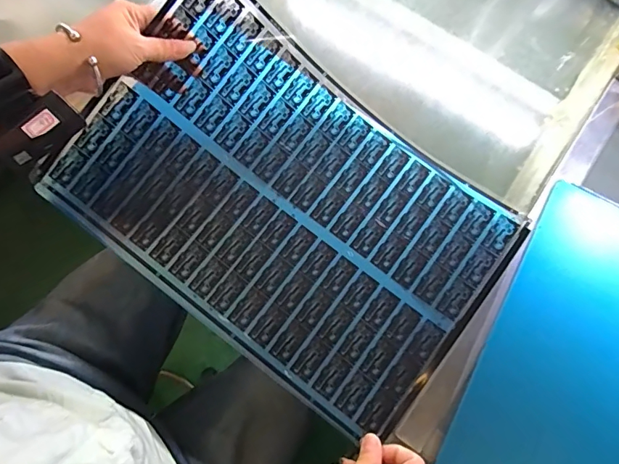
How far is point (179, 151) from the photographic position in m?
0.461

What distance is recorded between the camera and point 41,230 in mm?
1200

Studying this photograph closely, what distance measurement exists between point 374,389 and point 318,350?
0.067m

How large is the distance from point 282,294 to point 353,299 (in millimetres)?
74

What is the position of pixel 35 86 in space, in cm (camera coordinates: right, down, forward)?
(-22.6, -12.0, 34.5)

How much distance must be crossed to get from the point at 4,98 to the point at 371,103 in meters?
0.361

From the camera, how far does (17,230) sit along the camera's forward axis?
1.169 metres

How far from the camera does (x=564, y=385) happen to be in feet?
1.532

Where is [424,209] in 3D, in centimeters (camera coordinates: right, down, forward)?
(12.6, -2.5, 48.2)

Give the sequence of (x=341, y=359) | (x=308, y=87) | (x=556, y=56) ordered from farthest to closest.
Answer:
(x=556, y=56) > (x=308, y=87) > (x=341, y=359)

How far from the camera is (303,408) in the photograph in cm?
52.5

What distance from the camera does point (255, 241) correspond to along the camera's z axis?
0.459 metres

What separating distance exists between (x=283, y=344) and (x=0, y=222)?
1.098 m

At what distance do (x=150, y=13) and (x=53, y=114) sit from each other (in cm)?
14.7

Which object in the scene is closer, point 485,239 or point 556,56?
point 485,239

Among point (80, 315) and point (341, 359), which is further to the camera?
point (80, 315)

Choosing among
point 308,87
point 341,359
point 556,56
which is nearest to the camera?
point 341,359

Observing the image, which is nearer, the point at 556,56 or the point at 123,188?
the point at 123,188

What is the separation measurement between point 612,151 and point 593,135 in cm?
2.6

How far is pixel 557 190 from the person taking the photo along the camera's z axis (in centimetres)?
50.1

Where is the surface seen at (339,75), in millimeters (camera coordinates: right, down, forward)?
(35, -183, 509)

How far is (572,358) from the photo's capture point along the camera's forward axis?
0.475m

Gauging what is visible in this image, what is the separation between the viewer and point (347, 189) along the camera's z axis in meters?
0.480
